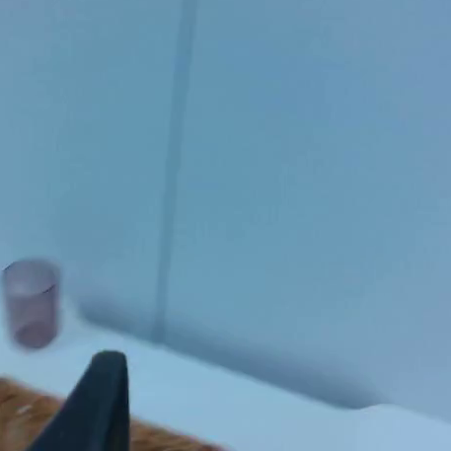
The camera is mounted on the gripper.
The physical width of the pinkish cylinder comes out to 66 mm.
The camera is separated from the pinkish cylinder by 705 mm.
The longest measurement of the pinkish cylinder is around 112 mm.
